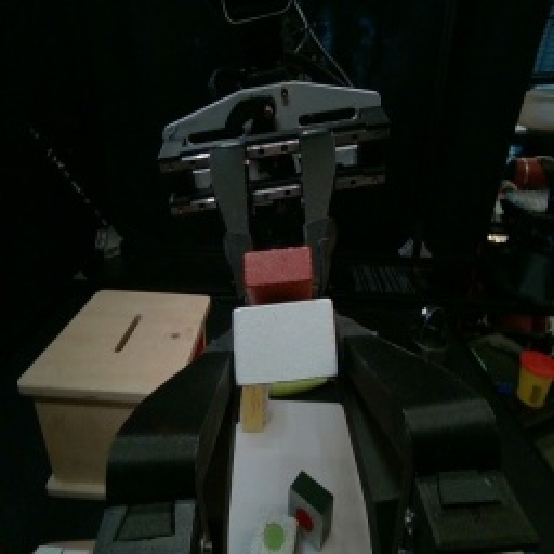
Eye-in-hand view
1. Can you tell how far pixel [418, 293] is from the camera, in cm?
67.8 cm
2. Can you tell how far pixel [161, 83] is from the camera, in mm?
751 mm
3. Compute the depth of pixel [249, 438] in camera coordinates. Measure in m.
0.406 m
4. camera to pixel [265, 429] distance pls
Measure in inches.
16.3 in
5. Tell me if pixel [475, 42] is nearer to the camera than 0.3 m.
no
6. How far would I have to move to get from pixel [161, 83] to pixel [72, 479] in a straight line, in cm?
63.1 cm
